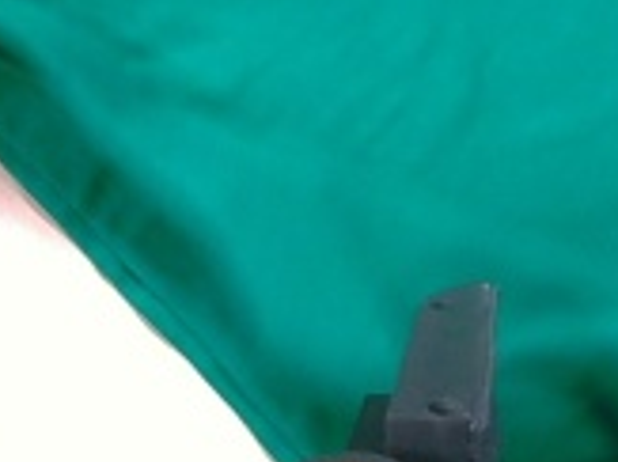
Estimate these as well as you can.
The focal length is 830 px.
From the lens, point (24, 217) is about 21.2 cm away.
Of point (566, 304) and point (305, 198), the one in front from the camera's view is point (566, 304).
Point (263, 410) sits 16.1 cm from the camera.
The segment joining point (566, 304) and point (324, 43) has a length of 9.5 cm.
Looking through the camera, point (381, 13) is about 21.1 cm away.
